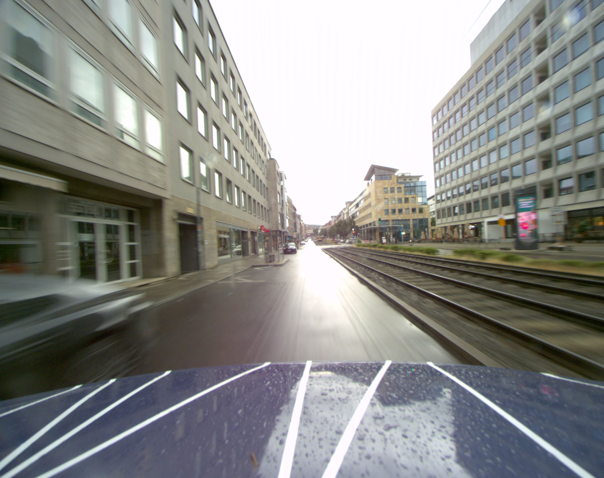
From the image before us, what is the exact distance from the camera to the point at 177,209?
1127 centimetres

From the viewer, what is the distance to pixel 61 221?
23.0 feet

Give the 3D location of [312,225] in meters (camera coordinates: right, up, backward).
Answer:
(3.80, 4.24, -76.66)

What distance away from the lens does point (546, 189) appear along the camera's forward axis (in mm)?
26708

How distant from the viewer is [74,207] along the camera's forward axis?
7367 mm

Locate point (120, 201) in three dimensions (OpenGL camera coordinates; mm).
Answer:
(-6269, 1281, -8402)

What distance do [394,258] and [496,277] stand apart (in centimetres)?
993

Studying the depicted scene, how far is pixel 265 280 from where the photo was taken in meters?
10.4

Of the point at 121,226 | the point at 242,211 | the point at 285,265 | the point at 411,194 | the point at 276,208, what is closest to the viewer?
the point at 121,226

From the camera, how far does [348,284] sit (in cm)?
878

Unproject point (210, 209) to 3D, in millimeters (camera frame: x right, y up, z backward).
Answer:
(-5686, 1841, -15007)

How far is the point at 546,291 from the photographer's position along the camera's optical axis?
21.3 ft

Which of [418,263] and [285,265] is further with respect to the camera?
[285,265]

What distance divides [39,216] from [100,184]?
5.27 feet

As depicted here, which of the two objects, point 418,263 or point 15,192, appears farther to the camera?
point 418,263

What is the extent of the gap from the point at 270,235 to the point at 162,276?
26.2 meters

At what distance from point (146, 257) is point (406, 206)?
73077 millimetres

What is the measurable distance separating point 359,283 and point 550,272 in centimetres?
663

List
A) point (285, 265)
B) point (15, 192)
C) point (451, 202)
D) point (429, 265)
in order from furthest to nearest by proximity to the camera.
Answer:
point (451, 202)
point (285, 265)
point (429, 265)
point (15, 192)

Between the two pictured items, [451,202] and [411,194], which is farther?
[411,194]

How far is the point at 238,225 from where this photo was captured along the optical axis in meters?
20.4

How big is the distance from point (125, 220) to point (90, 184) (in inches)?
120

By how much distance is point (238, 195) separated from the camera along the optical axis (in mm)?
21322
